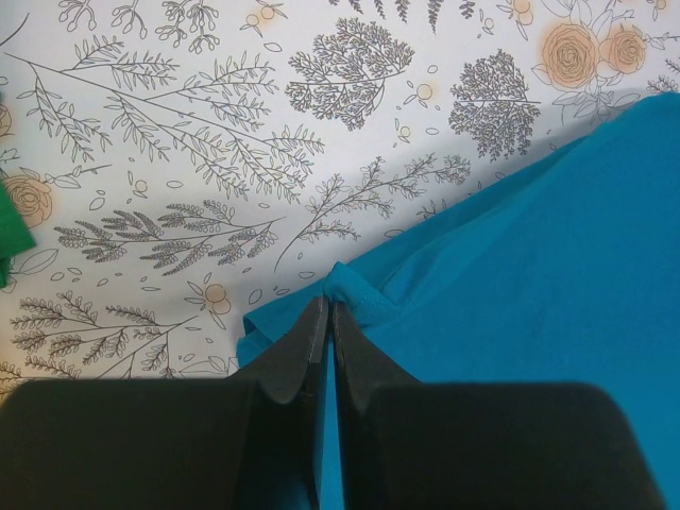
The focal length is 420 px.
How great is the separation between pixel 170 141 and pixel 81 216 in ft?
0.193

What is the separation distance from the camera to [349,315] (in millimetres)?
125

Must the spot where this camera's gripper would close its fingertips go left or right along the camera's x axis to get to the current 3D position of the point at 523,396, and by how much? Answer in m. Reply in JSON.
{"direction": "right", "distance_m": 0.016}

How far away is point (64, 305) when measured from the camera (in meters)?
0.212

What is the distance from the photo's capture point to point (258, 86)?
220 mm

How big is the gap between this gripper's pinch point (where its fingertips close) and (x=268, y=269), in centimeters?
8.8

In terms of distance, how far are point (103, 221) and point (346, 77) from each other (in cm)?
15.0

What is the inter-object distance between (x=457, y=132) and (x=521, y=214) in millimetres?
64

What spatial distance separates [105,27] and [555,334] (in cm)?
31.0

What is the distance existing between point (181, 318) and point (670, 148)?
322 millimetres

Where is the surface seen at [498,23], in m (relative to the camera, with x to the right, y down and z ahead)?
(0.098, -0.138, 0.243)

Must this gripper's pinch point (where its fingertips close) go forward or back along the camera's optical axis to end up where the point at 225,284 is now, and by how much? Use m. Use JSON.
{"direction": "forward", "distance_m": 0.077}

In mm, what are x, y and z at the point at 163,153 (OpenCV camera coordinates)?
(-87, -54, 214)

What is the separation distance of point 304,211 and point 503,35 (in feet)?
0.518

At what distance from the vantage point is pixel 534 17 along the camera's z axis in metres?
0.246

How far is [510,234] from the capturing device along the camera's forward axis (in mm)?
254

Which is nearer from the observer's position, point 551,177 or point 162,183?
point 162,183

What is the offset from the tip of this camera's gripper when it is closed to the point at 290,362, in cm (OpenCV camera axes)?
(-0.7, 0.4, -6.2)

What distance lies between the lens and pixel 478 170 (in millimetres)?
248

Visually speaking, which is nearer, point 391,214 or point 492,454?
point 492,454

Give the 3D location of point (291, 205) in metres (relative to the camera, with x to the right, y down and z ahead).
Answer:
(-0.022, -0.029, 0.229)

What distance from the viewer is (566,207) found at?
259 mm

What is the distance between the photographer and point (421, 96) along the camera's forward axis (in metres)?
0.238

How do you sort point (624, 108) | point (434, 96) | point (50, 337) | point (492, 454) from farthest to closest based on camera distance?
point (624, 108), point (434, 96), point (50, 337), point (492, 454)

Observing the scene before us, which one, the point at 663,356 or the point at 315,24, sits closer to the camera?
the point at 315,24

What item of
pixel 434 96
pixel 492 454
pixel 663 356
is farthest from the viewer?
pixel 663 356

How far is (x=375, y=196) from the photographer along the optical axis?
0.780ft
